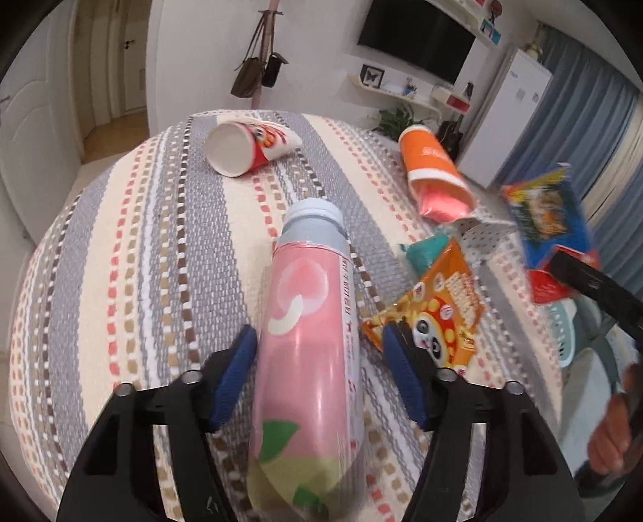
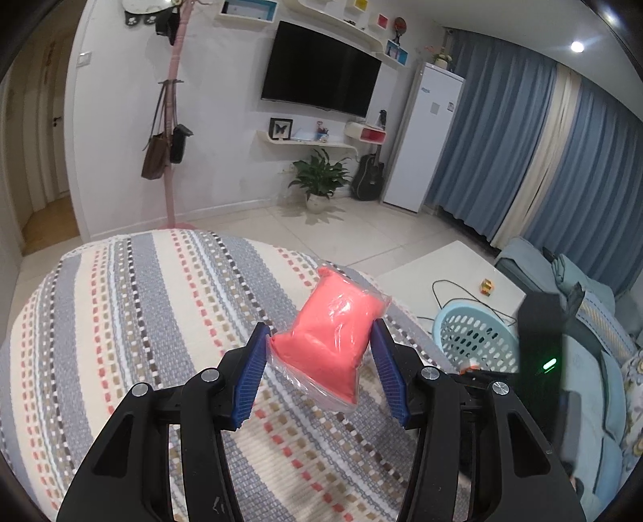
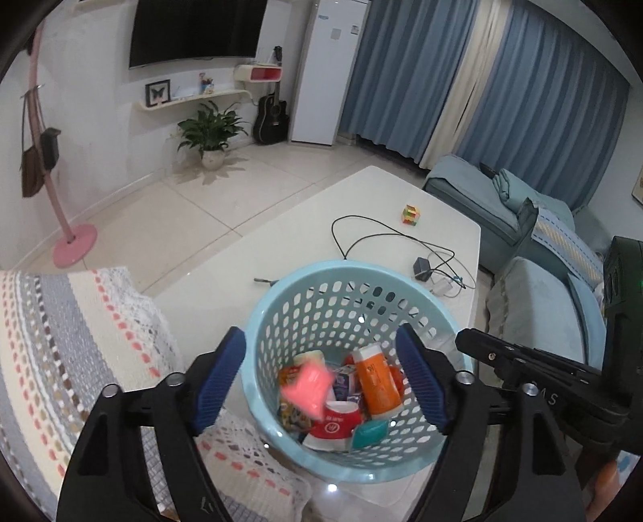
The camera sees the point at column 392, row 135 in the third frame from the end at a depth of 173.2 centimeters.
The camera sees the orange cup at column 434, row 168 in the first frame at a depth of 22.5 centimeters.
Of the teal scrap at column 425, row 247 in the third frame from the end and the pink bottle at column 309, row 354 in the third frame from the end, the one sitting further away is the teal scrap.
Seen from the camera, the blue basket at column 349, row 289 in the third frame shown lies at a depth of 34.1 centimeters.
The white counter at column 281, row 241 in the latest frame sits 69.9 centimeters from the camera.
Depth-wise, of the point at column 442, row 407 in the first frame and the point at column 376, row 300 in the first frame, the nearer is the point at column 442, row 407 in the first frame.
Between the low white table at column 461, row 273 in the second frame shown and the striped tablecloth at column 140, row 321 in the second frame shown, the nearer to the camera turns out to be the striped tablecloth.
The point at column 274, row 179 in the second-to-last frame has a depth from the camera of 191.6 centimeters.
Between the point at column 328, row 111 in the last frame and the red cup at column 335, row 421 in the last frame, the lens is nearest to the red cup at column 335, row 421 in the last frame.
